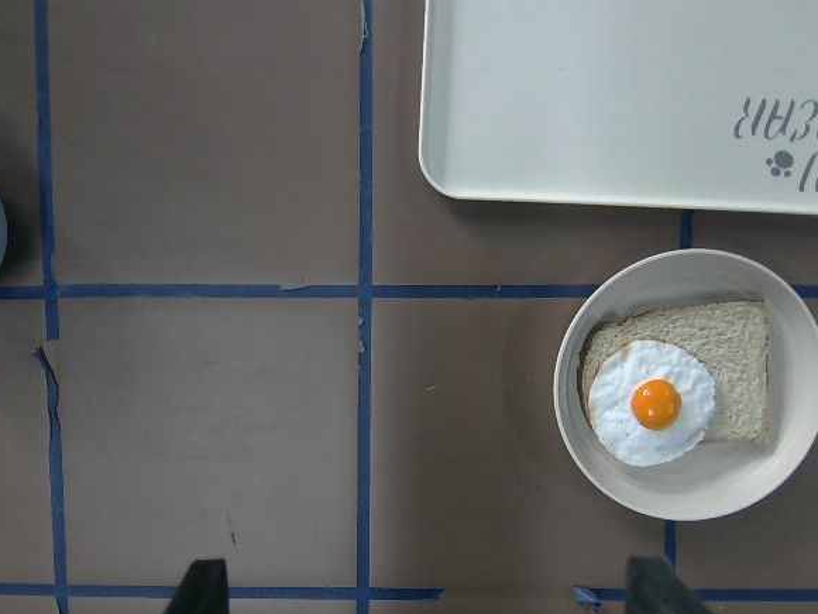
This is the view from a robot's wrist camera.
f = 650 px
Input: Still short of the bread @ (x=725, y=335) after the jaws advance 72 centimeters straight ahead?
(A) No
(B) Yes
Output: (A) No
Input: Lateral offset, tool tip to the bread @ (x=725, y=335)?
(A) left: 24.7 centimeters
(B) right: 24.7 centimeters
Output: (B) right: 24.7 centimeters
